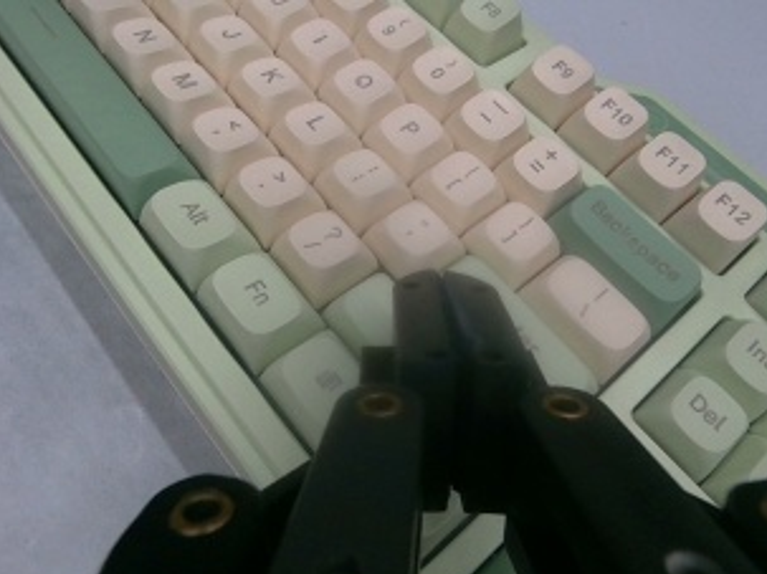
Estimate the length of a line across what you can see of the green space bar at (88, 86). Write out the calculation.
Physical size: about 1.8 cm
Edge pixels: (54, 113), (112, 68)
Size in the image = sqrt((112 - 54)^2 + (113 - 68)^2) = 73 px
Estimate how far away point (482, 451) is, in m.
0.077
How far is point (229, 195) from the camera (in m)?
0.125
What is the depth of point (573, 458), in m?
0.061
